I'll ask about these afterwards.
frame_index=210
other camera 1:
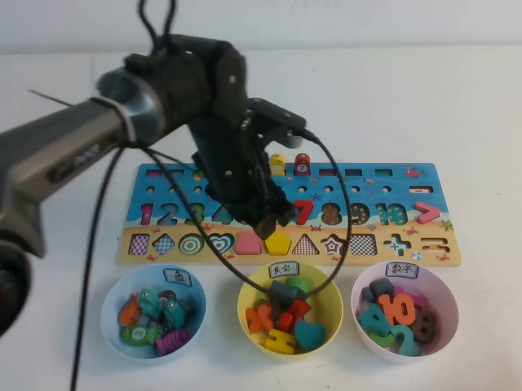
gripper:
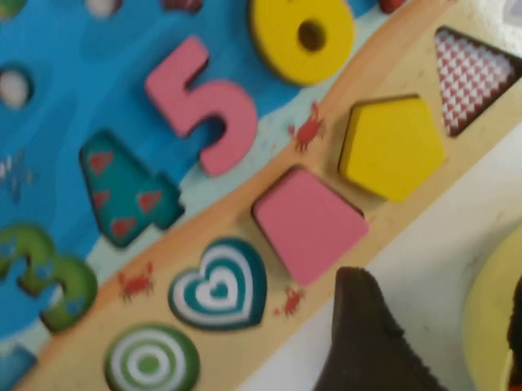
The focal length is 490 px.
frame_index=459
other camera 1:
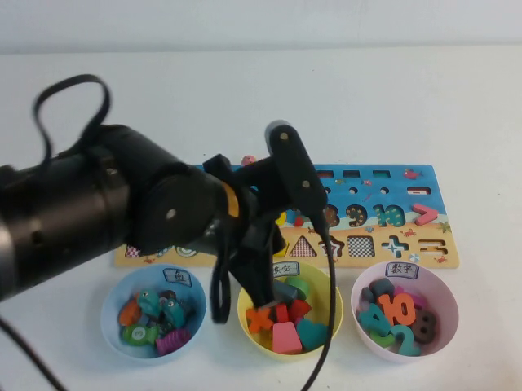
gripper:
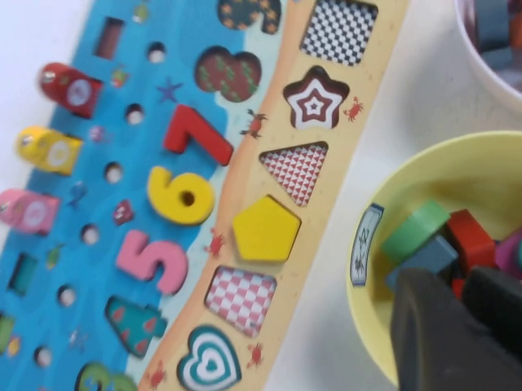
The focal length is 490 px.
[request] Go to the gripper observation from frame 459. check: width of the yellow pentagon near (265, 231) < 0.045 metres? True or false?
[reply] true
